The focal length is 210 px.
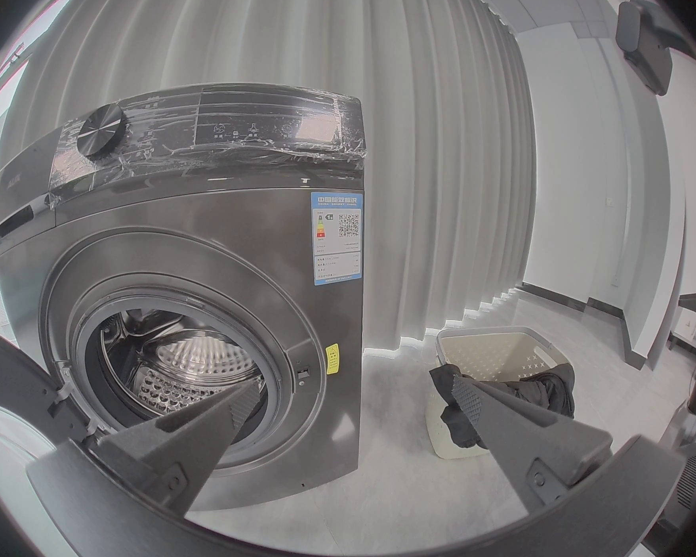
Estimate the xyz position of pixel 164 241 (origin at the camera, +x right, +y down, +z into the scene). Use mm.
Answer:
(-185, -37, 163)

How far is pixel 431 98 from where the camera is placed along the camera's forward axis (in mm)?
700

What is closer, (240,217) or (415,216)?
(240,217)

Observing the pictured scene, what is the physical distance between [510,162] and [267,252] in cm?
172.2

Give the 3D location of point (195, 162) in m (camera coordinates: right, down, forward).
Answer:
(-0.143, -0.108, 0.149)

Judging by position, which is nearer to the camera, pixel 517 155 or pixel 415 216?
pixel 415 216

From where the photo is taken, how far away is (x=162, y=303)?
0.179 meters

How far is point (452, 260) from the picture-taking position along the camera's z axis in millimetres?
1031

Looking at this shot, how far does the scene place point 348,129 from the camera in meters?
0.204

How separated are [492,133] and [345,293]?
4.847 feet

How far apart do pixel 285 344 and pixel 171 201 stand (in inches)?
8.38

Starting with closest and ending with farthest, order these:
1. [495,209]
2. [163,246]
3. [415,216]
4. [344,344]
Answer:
1. [163,246]
2. [344,344]
3. [415,216]
4. [495,209]

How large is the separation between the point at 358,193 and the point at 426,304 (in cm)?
88.1

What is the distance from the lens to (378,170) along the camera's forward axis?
75.7cm

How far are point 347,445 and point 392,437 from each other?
278mm

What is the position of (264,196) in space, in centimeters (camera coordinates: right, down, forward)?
(-8.5, -8.4, 19.3)

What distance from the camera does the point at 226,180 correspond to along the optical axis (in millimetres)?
171

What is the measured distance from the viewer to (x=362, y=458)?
502 millimetres

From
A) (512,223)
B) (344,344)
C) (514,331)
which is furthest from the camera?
(512,223)

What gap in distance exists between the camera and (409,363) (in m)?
0.926

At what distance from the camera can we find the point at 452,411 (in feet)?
1.226

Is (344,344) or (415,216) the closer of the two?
(344,344)

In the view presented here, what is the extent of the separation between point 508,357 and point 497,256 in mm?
1000
